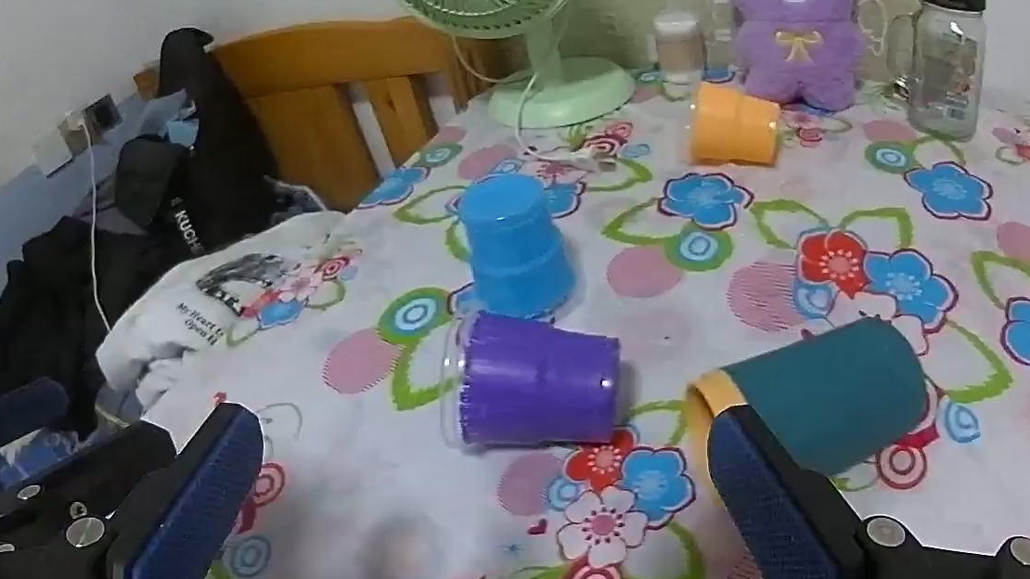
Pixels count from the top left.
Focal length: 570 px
Input: Farther one, the blue cup @ (516, 250) or the purple cup @ (536, 384)?
Output: the blue cup
Input: How much is the width of the purple cup @ (536, 384)?
Output: 2.8 inches
Input: Depth of the orange cup @ (732, 124) from the viewer?
Output: 16.6 inches
